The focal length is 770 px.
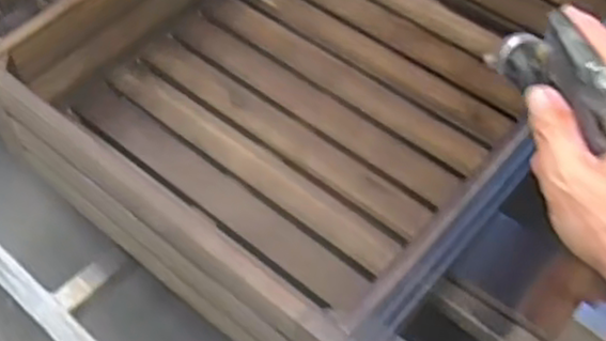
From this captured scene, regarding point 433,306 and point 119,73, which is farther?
point 119,73

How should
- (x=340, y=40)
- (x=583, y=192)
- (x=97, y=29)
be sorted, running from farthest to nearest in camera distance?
(x=340, y=40)
(x=97, y=29)
(x=583, y=192)

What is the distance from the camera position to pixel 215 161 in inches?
35.99

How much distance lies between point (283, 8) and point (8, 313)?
574 mm

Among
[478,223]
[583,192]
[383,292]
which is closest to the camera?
[583,192]

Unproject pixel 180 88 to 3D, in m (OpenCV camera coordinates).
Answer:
(-0.156, -0.105, 0.975)

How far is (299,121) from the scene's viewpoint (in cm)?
94.6

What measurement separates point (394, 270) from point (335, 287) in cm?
14.7

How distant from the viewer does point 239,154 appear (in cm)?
91.4

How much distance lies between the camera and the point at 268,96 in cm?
96.6

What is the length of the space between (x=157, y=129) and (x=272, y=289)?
0.37 metres

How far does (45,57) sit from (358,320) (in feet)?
1.63

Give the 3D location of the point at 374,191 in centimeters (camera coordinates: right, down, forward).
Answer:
(8.2, 2.4, 87.3)

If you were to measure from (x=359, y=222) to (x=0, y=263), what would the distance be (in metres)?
0.42

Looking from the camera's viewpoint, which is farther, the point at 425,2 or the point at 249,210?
the point at 425,2

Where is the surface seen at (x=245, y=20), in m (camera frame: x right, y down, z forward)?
(-0.080, -0.207, 1.059)

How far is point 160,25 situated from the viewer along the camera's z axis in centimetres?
100.3

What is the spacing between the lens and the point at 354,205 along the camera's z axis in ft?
2.84

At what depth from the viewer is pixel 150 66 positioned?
0.99m

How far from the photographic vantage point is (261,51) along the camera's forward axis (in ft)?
3.38

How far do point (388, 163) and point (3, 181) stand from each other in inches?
24.72

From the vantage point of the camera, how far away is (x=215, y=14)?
1.06m

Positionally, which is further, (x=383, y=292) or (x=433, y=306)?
(x=433, y=306)
